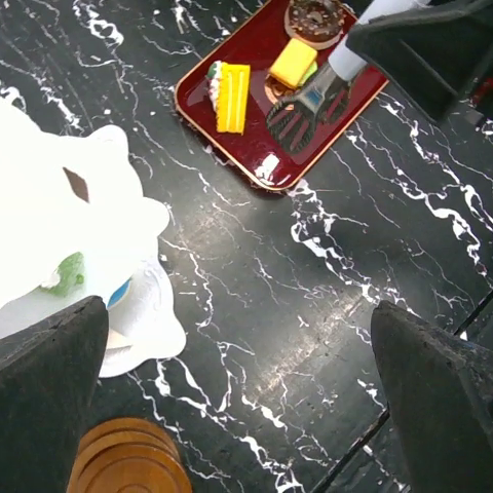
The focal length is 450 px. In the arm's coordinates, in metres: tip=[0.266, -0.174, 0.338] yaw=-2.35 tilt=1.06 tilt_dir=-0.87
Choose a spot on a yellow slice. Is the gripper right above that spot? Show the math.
Yellow slice: at (231, 93)
Going straight down, the gripper lands at: (188, 321)
Error right in the picture ≈ 0.038 m
Error up in the picture ≈ 0.239 m
Picture right, in the arm's axes = (cos(yaw), sin(yaw)) = (cos(-2.35), sin(-2.35)) = (-0.703, -0.711)
Picture up, in the arm's axes = (-sin(yaw), cos(yaw)) = (0.711, -0.703)
Move = error right × picture right + error up × picture up = 0.038 × (-0.703, -0.711) + 0.239 × (0.711, -0.703) = (0.143, -0.195) m
New position = tip + move = (0.266, -0.174) + (0.143, -0.195) = (0.409, -0.369) m
Length of the move = √(0.143² + (-0.195)²) = 0.242 m
Lined up (within 0.02 m)? 0.242 ≥ 0.02, so no
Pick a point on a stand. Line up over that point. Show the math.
Stand: at (2, 220)
Going straight down, the gripper lands at: (188, 321)
Error right in the picture ≈ -0.100 m
Error up in the picture ≈ 0.040 m
Picture right, in the arm's axes = (cos(yaw), sin(yaw)) = (cos(-2.35), sin(-2.35)) = (-0.703, -0.711)
Picture up, in the arm's axes = (-sin(yaw), cos(yaw)) = (0.711, -0.703)
Move = error right × picture right + error up × picture up = -0.100 × (-0.703, -0.711) + 0.040 × (0.711, -0.703) = (0.099, 0.043) m
New position = tip + move = (0.266, -0.174) + (0.099, 0.043) = (0.365, -0.131) m
Length of the move = √(0.099² + 0.043²) = 0.108 m
Lined up to begin with (within 0.02 m)? 0.108 ≥ 0.02, so no
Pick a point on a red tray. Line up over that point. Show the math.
Red tray: at (249, 139)
Going straight down, the gripper lands at: (188, 321)
Error right in the picture ≈ 0.062 m
Error up in the picture ≈ 0.203 m
Picture right, in the arm's axes = (cos(yaw), sin(yaw)) = (cos(-2.35), sin(-2.35)) = (-0.703, -0.711)
Picture up, in the arm's axes = (-sin(yaw), cos(yaw)) = (0.711, -0.703)
Move = error right × picture right + error up × picture up = 0.062 × (-0.703, -0.711) + 0.203 × (0.711, -0.703) = (0.101, -0.187) m
New position = tip + move = (0.266, -0.174) + (0.101, -0.187) = (0.367, -0.361) m
Length of the move = √(0.101² + (-0.187)²) = 0.213 m
Lined up to begin with (within 0.02 m)? 0.213 ≥ 0.02, so no
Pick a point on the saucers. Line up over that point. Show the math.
Saucers: at (131, 463)
Going straight down, the gripper lands at: (188, 321)
Error right in the picture ≈ -0.049 m
Error up in the picture ≈ -0.130 m
Picture right, in the arm's axes = (cos(yaw), sin(yaw)) = (cos(-2.35), sin(-2.35)) = (-0.703, -0.711)
Picture up, in the arm's axes = (-sin(yaw), cos(yaw)) = (0.711, -0.703)
Move = error right × picture right + error up × picture up = -0.049 × (-0.703, -0.711) + (-0.130) × (0.711, -0.703) = (-0.058, 0.126) m
New position = tip + move = (0.266, -0.174) + (-0.058, 0.126) = (0.208, -0.048) m
Length of the move = √((-0.058)² + 0.126²) = 0.139 m
Lined up to begin with (within 0.02 m)? 0.139 ≥ 0.02, so no
